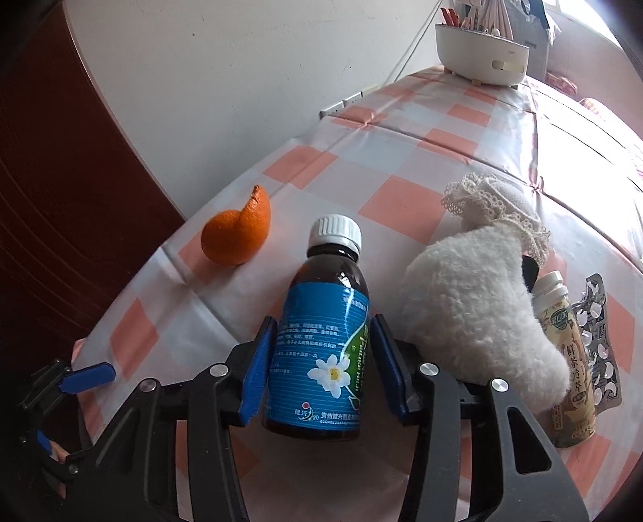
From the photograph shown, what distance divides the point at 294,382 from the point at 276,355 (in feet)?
0.053

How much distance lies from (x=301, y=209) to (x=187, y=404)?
0.158 meters

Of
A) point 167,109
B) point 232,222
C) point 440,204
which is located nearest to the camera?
point 232,222

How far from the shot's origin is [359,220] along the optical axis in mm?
175

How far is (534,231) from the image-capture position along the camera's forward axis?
0.102 m

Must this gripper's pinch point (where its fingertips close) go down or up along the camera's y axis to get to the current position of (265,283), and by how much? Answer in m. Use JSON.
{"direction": "up", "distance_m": 0.023}

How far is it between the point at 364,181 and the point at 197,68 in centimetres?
36.3

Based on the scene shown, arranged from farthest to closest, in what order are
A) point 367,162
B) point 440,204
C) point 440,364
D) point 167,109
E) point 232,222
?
point 167,109
point 367,162
point 440,204
point 232,222
point 440,364

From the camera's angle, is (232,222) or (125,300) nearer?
(232,222)

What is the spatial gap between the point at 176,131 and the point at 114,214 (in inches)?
8.51

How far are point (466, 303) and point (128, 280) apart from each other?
33.9 cm

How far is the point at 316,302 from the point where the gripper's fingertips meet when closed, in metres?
0.033

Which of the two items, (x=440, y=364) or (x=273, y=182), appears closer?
(x=440, y=364)

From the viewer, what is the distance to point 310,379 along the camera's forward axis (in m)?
0.086

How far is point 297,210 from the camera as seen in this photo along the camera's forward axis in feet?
0.628

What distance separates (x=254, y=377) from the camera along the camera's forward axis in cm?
7.9

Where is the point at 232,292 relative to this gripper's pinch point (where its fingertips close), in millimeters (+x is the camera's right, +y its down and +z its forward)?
(-64, -17, 32)

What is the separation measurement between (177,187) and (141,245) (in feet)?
0.630

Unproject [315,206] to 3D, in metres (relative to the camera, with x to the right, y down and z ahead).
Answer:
(-0.006, -0.044, 0.190)

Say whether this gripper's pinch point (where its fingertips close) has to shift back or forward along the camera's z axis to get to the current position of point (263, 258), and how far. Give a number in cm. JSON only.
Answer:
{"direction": "forward", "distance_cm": 4.2}

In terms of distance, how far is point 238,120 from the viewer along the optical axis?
15.57 inches

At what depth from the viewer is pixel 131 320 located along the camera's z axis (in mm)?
163

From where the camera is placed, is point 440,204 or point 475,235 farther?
point 440,204

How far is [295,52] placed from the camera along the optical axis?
37.8 centimetres

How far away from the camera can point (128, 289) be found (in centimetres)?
18.2

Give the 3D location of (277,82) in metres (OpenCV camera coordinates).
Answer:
(-0.093, -0.369, 0.401)

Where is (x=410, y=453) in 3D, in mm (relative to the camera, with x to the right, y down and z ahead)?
(43, 95, 90)
